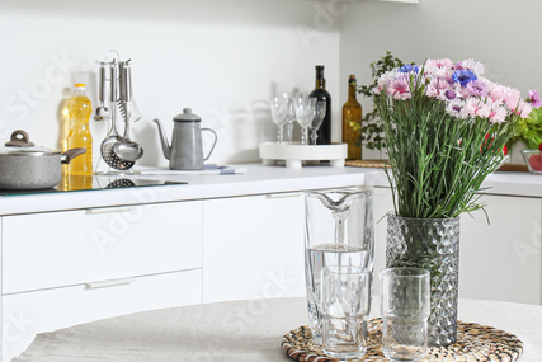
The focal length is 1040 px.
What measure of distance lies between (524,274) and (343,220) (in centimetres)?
192

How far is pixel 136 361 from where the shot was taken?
1.46 metres

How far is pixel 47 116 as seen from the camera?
3.37 metres

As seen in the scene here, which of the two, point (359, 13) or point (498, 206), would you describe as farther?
point (359, 13)

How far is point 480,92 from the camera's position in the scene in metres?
1.46

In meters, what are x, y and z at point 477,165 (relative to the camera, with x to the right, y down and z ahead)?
(0.30, -0.02, 1.52)

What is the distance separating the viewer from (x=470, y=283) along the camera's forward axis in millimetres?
3409

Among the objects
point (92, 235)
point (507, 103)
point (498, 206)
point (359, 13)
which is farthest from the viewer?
point (359, 13)

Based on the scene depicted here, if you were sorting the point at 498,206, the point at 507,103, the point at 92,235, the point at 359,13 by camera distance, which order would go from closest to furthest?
the point at 507,103
the point at 92,235
the point at 498,206
the point at 359,13

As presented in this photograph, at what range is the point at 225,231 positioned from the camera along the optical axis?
316 centimetres

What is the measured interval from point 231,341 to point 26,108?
1929 mm

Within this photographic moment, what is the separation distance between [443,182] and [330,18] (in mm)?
2914

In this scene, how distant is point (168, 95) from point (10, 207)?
3.89 feet

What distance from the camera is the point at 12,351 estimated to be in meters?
2.63

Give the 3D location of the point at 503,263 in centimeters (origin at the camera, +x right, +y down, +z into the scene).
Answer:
(74, 26, 333)

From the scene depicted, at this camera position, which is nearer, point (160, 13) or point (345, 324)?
point (345, 324)

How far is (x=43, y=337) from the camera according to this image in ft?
5.29

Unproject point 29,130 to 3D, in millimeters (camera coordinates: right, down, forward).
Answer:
(-770, -162, 3334)

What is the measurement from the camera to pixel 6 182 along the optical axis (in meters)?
2.74

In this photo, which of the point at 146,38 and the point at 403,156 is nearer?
the point at 403,156

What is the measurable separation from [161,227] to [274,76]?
4.24ft

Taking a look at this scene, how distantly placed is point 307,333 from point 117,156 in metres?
1.83

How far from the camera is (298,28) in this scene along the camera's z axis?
4207mm
